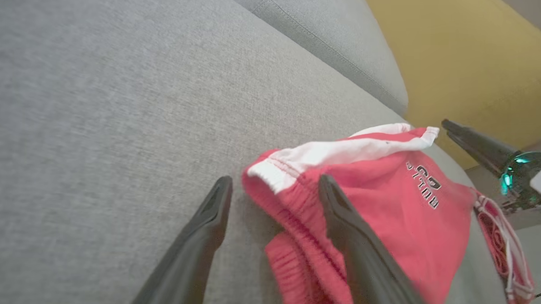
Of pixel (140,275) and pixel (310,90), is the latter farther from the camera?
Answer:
Yes.
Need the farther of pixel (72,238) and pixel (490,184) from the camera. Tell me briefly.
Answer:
pixel (490,184)
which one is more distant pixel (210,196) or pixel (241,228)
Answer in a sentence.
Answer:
Pixel (241,228) is deeper.
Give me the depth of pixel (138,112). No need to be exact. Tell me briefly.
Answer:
Around 0.12 metres.
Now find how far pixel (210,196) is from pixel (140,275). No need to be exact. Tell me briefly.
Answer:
approx 0.05 metres
